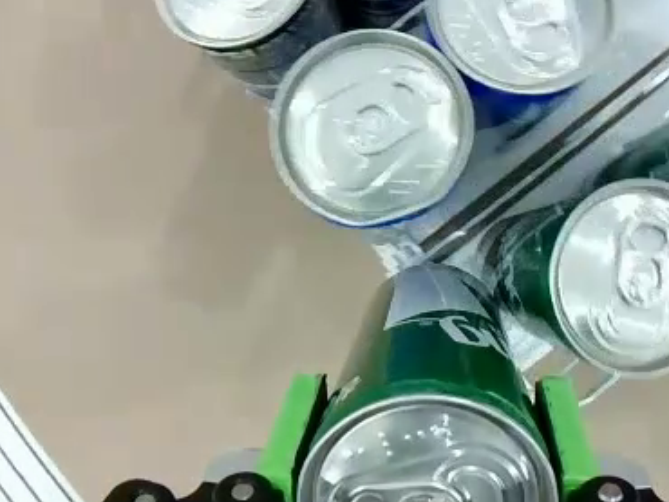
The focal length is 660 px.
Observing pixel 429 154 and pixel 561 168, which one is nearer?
pixel 429 154

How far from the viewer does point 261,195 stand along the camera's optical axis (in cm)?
31.7

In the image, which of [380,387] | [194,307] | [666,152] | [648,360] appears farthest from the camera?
[194,307]

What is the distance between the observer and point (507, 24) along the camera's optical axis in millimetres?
159

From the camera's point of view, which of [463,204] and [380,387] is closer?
[380,387]

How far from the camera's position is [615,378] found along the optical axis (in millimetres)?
290

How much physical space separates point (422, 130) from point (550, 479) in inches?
3.67

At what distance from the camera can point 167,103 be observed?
323mm

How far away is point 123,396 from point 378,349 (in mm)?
233

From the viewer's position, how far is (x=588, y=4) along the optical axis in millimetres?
158

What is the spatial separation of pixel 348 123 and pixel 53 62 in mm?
244

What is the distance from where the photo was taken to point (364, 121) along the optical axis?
166mm

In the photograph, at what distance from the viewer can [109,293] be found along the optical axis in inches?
13.01

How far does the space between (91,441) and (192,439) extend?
62mm

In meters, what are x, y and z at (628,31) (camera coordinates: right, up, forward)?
(0.141, 0.107, 0.281)

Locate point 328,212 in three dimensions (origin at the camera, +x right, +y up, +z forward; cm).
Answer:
(-0.2, 1.0, 17.0)

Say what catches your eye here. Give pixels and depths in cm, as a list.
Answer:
- tilted green can [424, 475]: 10.8 cm

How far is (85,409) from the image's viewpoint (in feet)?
1.097
